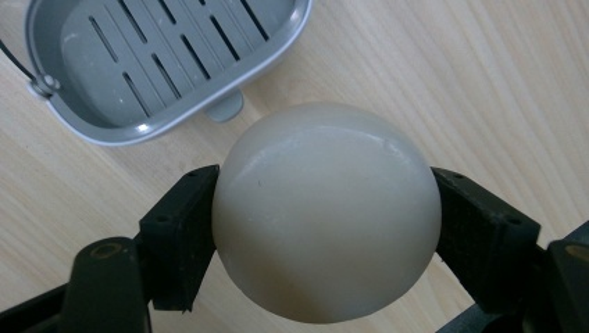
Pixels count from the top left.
For the dish at pixel column 160, row 58 and pixel column 140, row 197, whose distance to the camera is larger?

Pixel column 140, row 197, I'd say.

Next, the distance between the dish at pixel column 160, row 58 and pixel column 20, row 236. In inches, please. Roughly is fine.

approx 6 inches

Of pixel column 304, row 280 and pixel column 427, row 280, which is a longer way from the camera?

Pixel column 427, row 280 is the more distant one.

Estimate the camera's range to pixel column 532, row 90. In inches, please. Roughly is fine.

That's 8 inches.

Please compute the straight-line distance between pixel column 211, row 204 and pixel column 427, row 280. In inches, please. Roughly is fine.

About 8 inches, straight-line.

Given pixel column 20, row 236 and pixel column 211, row 204, return the one farther from the camera.

Pixel column 20, row 236, I'd say.

